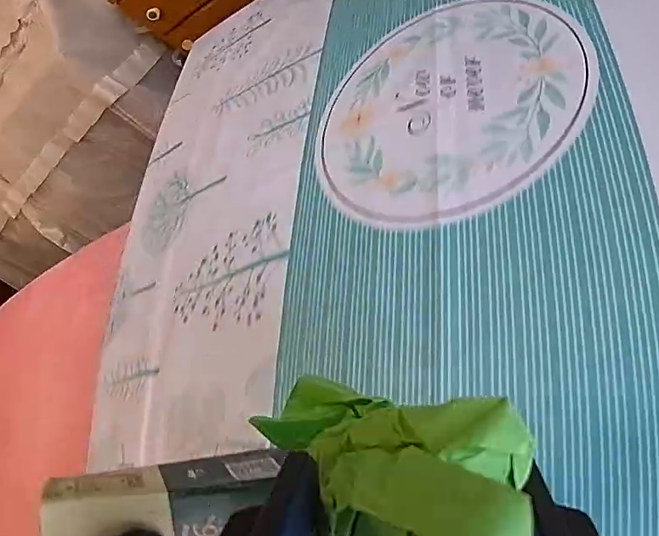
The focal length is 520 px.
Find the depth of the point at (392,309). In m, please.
approximately 0.280 meters
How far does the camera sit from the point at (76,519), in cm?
approximately 12.1 centimeters
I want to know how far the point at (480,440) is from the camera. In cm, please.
approximately 9.4 centimeters
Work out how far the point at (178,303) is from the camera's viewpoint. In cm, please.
approximately 41.0 centimeters
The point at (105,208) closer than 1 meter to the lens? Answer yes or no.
no
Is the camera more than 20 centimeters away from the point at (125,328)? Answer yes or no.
yes
